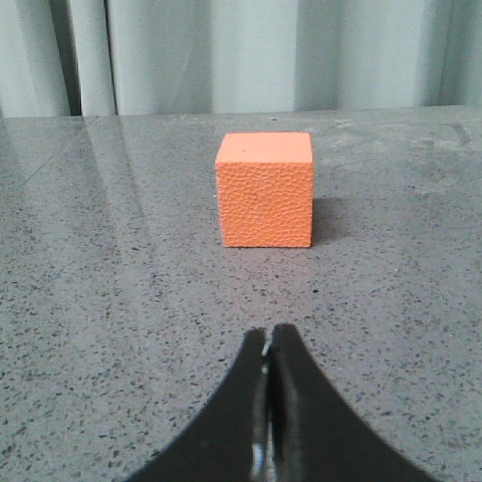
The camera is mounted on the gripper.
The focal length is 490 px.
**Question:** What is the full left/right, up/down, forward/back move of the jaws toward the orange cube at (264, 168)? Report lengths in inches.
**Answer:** Estimate: 0 in to the left, 0 in up and 8 in forward.

